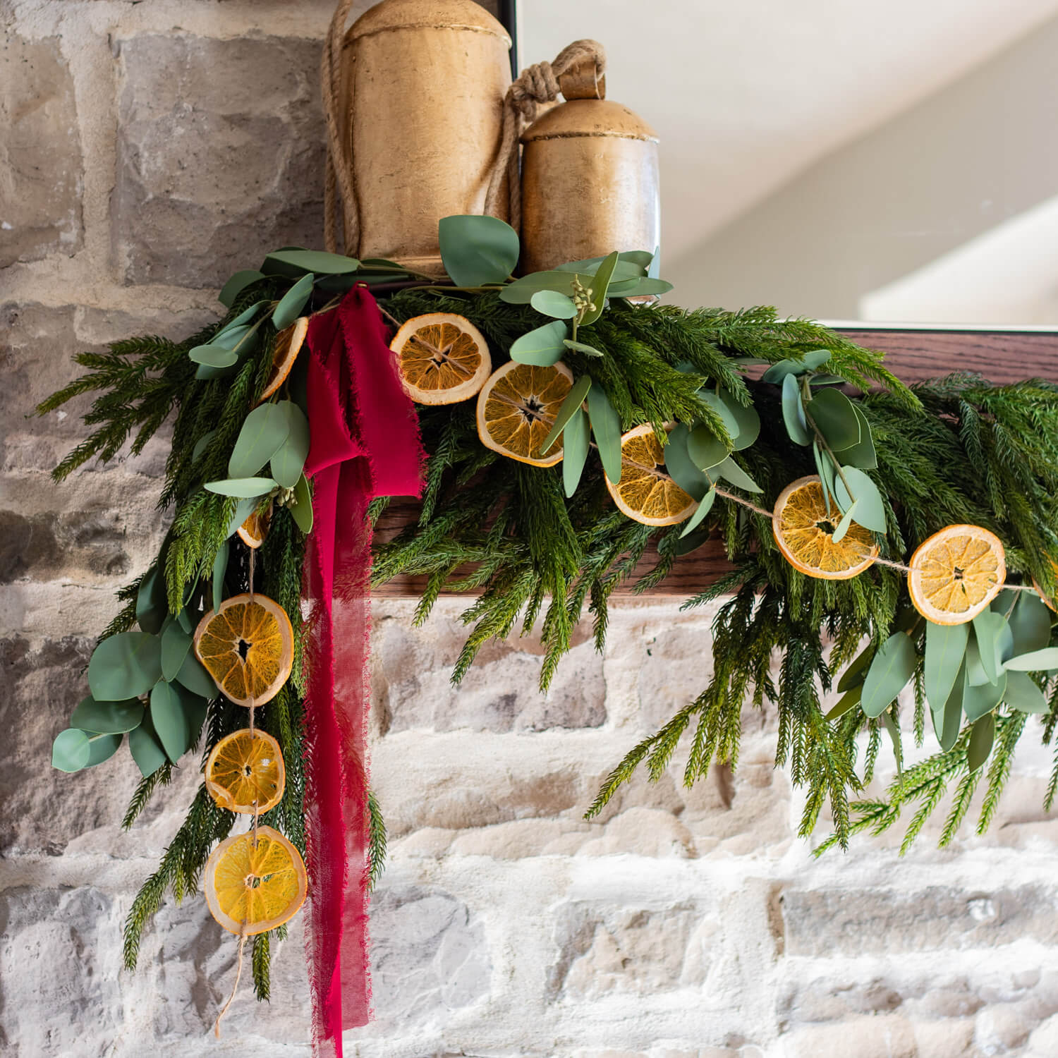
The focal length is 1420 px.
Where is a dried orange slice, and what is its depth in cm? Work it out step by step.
Position in the image: (247, 647)
Endpoints: (237, 596), (257, 704)
Apparent span = √((257 - 237)² + (704 - 596)²) = 110 px
True span ≈ 6.7 cm
Distance from the camera = focal length × true span / apparent span = 1420 × 6.7 / 110 = 86.5 cm
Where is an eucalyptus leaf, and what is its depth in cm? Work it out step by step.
Position in the image: (605, 432)
Endpoints: (596, 386), (617, 484)
Apparent span = √((617 - 596)² + (484 - 386)²) = 100 px
True span ≈ 5.9 cm
Distance from the camera = focal length × true span / apparent span = 1420 × 5.9 / 100 = 83.8 cm
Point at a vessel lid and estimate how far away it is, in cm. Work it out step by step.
Position in the image: (590, 122)
Endpoints: (522, 133), (645, 122)
Apparent span = √((645 - 522)² + (133 - 122)²) = 123 px
True span ≈ 8.0 cm
Distance from the camera = focal length × true span / apparent span = 1420 × 8.0 / 123 = 92.4 cm
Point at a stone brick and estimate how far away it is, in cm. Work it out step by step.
Position in the image: (215, 154)
Endpoints: (179, 283), (249, 38)
Apparent span = √((249 - 179)² + (283 - 38)²) = 255 px
True span ≈ 19.4 cm
Distance from the camera = focal length × true span / apparent span = 1420 × 19.4 / 255 = 108.0 cm
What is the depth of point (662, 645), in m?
1.130
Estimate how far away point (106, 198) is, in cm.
108.2
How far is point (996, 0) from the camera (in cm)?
112.9
